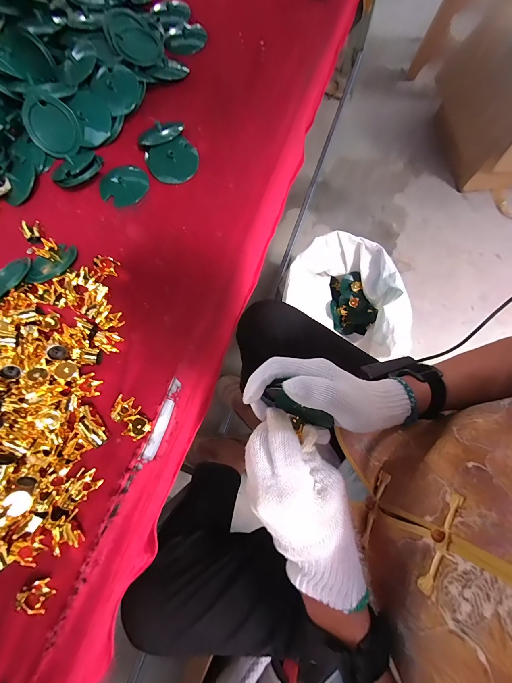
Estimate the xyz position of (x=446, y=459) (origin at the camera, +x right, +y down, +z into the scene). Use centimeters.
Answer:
(18.1, 11.2, 26.9)

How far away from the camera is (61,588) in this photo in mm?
311

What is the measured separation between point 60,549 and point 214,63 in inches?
30.31

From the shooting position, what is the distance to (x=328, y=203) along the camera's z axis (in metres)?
1.317

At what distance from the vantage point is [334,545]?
0.231 m

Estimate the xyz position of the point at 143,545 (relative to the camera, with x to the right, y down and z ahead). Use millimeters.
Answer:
(-147, 266, 368)

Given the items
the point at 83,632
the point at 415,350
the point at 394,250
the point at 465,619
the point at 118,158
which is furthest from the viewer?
the point at 394,250

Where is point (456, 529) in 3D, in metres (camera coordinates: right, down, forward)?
(0.162, 0.152, 0.229)

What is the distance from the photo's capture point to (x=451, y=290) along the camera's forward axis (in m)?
1.157

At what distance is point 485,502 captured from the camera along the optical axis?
223 mm

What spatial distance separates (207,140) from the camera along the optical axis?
45.3 centimetres

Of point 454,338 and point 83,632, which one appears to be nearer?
point 83,632

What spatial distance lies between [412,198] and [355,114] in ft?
1.651

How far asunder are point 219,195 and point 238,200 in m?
0.028

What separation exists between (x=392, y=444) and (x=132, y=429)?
348mm

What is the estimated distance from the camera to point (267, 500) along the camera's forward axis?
0.228 m

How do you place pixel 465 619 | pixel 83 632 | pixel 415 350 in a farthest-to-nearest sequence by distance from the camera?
pixel 415 350 → pixel 83 632 → pixel 465 619

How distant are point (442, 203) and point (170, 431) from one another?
150.6cm

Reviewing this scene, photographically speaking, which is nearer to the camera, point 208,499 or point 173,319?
point 173,319

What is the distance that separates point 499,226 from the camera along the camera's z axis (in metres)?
1.242

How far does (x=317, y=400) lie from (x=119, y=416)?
0.769 feet

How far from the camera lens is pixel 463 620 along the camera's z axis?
19.5 centimetres

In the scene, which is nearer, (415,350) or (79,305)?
(79,305)
